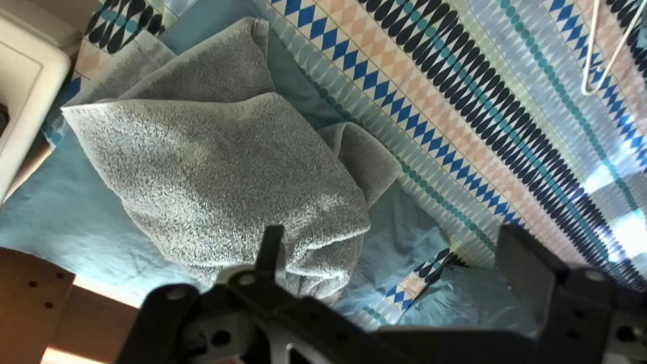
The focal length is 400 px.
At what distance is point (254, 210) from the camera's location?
46.4cm

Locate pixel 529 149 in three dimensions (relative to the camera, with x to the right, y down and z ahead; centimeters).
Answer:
(42.4, -6.6, 82.1)

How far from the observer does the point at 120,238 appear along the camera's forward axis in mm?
523

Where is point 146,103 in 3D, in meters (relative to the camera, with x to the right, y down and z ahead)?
(-0.195, -0.086, 0.436)

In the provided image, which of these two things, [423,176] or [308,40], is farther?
[423,176]

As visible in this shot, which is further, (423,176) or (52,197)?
(423,176)

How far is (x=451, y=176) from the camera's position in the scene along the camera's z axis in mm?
805

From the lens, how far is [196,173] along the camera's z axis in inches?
17.69

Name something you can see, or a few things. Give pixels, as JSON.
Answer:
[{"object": "white hanger", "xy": [591, 91]}]

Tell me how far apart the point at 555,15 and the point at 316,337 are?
787mm

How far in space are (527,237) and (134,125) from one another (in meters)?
0.41

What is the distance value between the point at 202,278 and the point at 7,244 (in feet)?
0.79

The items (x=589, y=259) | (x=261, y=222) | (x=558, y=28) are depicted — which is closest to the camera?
(x=261, y=222)

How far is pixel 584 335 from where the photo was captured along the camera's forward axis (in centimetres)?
8.5

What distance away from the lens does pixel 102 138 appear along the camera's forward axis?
0.43m

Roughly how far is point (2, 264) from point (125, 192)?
0.29 metres

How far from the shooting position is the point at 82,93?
19.51 inches

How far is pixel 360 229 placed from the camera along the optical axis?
524 mm
